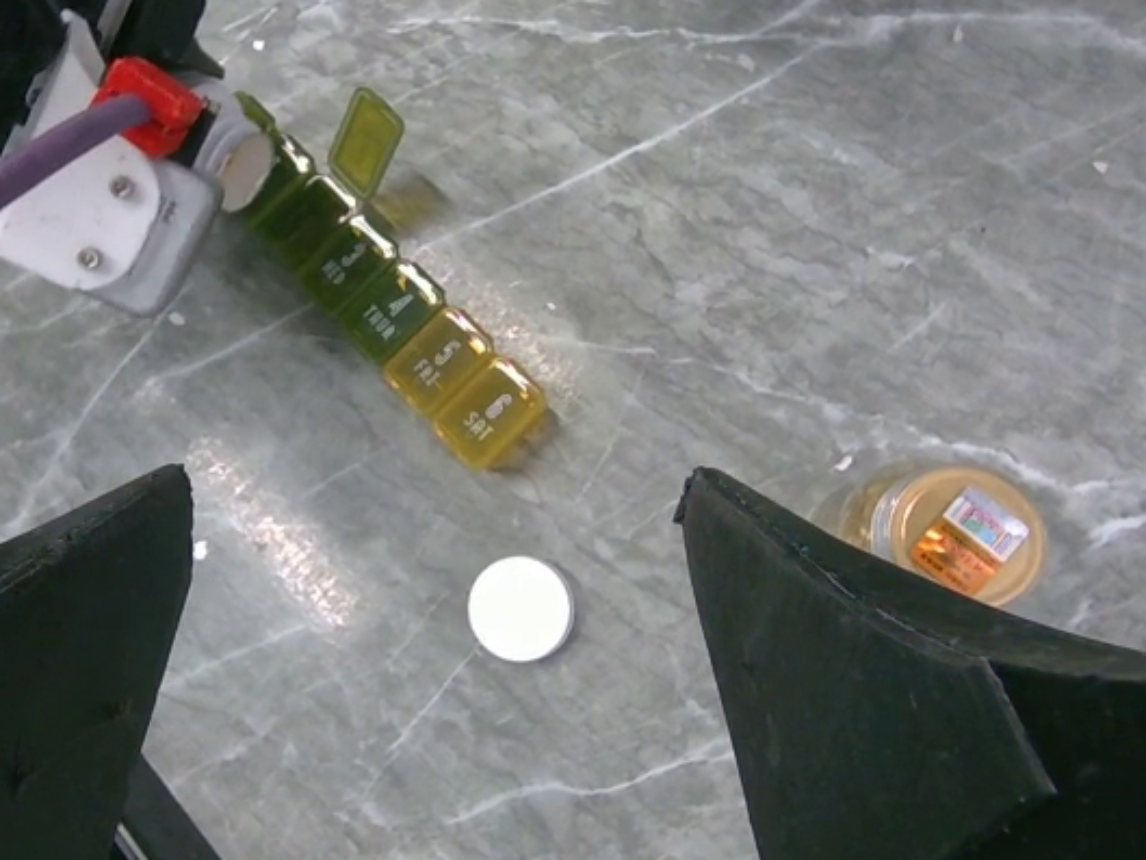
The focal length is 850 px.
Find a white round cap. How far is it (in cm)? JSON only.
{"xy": [523, 598], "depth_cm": 32.2}
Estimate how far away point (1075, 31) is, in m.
0.338
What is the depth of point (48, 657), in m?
0.098
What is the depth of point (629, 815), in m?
0.307
